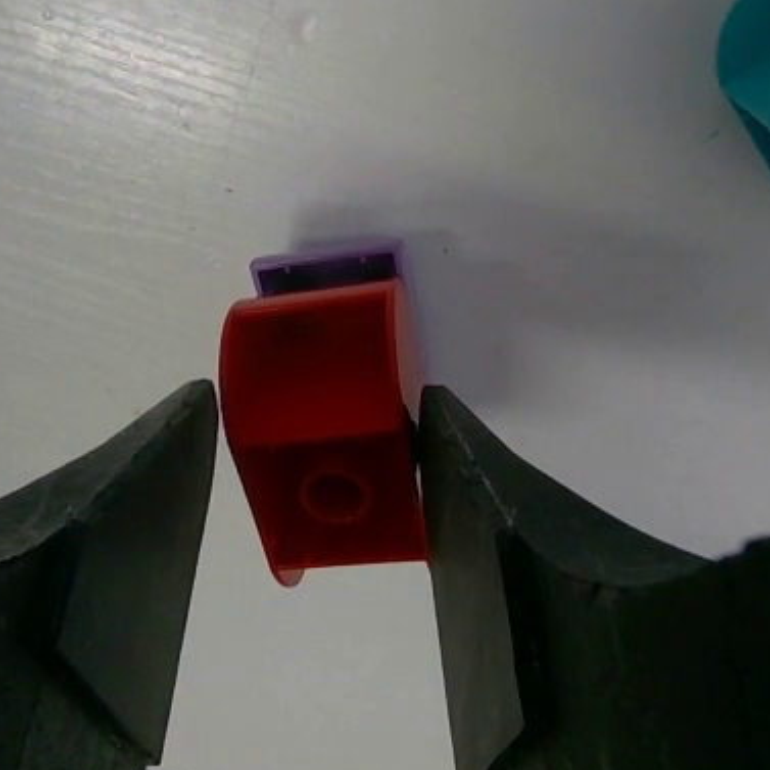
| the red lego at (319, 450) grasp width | 1.2 in |
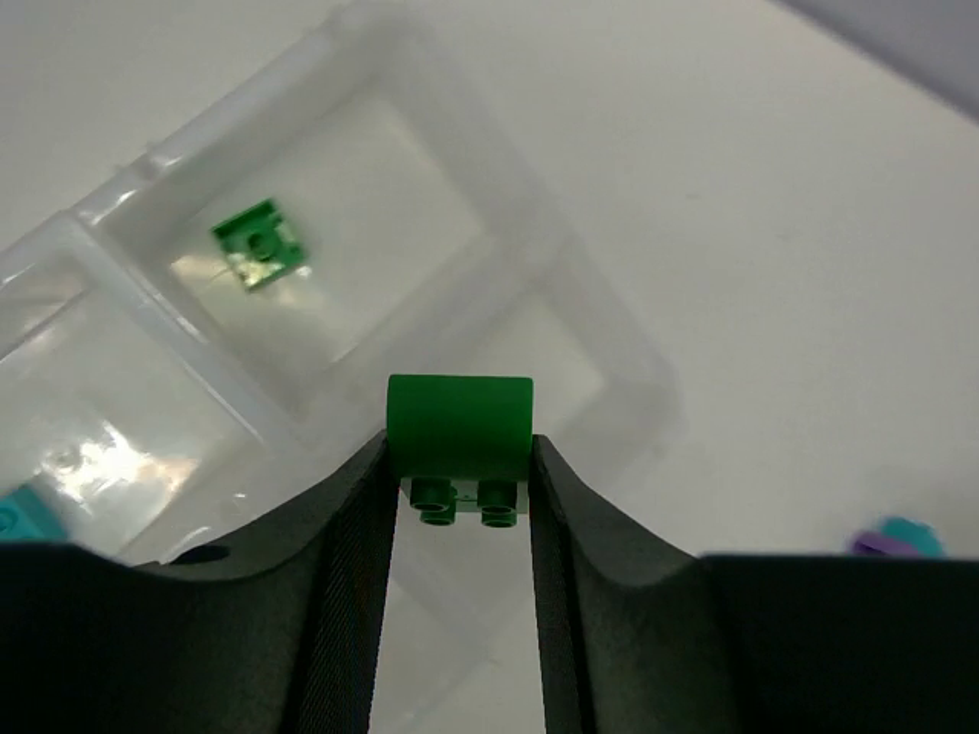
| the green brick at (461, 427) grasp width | 1.2 in |
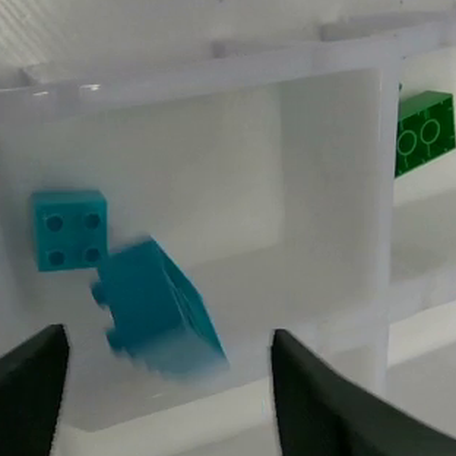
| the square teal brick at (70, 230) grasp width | 1.2 in |
